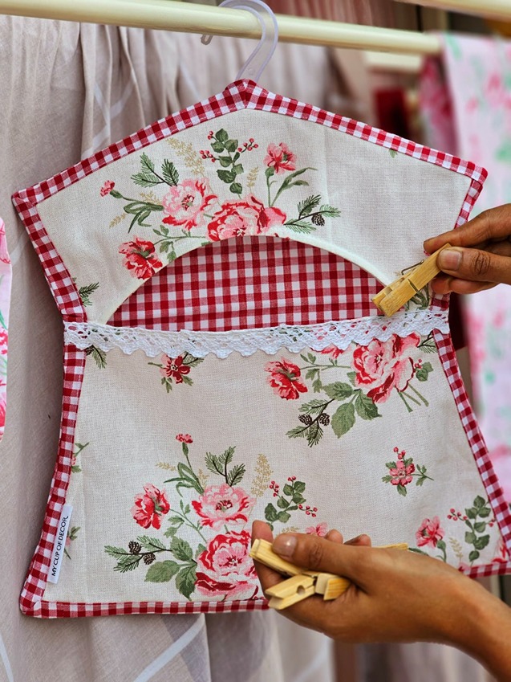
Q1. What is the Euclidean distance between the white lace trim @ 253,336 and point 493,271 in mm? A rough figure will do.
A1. Around 180 mm.

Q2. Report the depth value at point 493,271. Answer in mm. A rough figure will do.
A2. Around 822 mm.

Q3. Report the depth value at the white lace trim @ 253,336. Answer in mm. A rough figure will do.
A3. Around 821 mm.

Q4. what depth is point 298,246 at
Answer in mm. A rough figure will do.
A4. Around 827 mm.

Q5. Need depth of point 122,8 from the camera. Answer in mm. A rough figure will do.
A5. Around 749 mm.

